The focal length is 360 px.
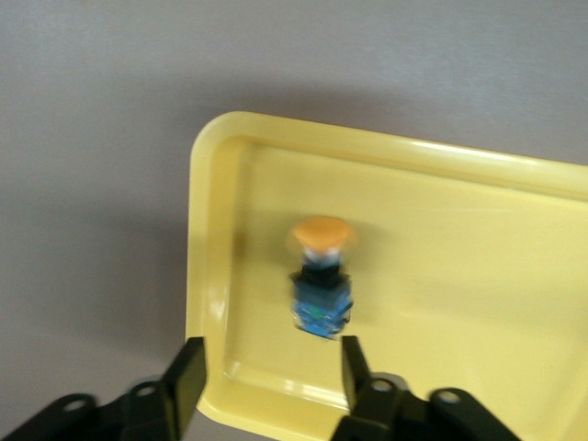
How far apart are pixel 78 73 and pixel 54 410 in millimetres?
242

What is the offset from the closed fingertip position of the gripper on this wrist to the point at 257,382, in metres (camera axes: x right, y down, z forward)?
(-0.024, 0.086, 0.157)

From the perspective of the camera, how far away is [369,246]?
256 millimetres

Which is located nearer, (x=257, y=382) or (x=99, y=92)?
(x=99, y=92)

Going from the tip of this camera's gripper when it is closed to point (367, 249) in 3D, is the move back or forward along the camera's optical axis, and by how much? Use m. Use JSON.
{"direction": "forward", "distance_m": 0.093}

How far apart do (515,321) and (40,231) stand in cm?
39.5

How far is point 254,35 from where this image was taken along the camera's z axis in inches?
8.83

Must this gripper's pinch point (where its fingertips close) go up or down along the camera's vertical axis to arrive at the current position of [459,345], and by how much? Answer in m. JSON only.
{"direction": "down", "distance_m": 0.034}

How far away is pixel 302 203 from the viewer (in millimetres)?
255

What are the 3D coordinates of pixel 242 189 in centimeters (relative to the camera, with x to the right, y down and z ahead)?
(-4.0, -2.4, 26.1)

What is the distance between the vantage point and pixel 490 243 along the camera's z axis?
0.24 metres

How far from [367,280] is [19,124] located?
0.30 m

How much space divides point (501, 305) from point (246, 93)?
23.1 cm

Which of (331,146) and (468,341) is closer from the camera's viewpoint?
(331,146)

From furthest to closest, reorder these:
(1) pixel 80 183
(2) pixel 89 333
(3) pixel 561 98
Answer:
(2) pixel 89 333 > (1) pixel 80 183 > (3) pixel 561 98

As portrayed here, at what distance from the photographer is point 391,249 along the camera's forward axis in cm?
25.3

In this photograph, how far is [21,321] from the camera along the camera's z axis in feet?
1.18

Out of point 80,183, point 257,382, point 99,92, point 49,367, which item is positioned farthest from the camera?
point 49,367

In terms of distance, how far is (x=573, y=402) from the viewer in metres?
0.26

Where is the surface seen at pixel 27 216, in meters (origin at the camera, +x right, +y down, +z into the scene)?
(-0.238, -0.005, 0.312)

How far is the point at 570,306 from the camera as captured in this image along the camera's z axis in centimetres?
24.1

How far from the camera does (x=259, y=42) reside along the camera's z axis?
0.739 feet

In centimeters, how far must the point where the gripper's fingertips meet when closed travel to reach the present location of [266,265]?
11.8

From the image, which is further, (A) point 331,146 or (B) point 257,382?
(B) point 257,382

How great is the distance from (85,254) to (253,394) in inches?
7.65

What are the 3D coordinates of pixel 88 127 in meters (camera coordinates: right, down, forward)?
(-0.159, -0.073, 0.270)

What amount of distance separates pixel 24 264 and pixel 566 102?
445 millimetres
